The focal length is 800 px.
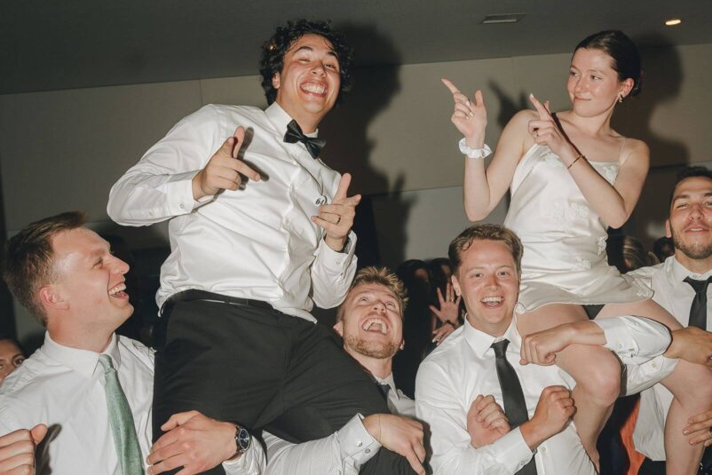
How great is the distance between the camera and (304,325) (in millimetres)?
2618

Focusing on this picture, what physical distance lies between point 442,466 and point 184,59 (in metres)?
4.89

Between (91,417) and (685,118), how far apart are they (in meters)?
7.12

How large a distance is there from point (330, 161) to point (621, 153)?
4.54 meters

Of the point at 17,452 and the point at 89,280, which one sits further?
the point at 89,280

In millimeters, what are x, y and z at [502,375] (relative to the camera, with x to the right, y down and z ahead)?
(538, 503, 2908)

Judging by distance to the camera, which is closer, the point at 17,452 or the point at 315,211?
the point at 17,452

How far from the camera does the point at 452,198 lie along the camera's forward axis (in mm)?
7623

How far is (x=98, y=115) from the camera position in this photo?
7.17m

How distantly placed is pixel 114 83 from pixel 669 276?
17.7ft

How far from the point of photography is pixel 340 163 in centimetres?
735

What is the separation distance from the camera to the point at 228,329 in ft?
7.91

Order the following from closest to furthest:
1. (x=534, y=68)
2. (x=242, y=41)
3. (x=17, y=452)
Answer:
(x=17, y=452), (x=242, y=41), (x=534, y=68)

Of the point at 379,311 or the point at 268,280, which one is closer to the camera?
the point at 268,280

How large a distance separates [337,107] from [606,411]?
194 inches

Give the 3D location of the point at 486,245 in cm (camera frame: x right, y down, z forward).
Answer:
(48, 3, 293)

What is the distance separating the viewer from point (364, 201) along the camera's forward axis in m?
7.15

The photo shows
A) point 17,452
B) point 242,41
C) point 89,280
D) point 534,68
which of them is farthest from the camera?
point 534,68

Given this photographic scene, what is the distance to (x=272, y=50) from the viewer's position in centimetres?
307

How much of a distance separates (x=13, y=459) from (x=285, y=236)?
105cm

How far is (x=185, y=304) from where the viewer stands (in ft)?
8.03

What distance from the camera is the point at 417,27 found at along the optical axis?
21.3ft

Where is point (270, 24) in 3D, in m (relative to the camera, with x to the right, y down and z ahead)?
(-0.65, -1.61, 6.01)
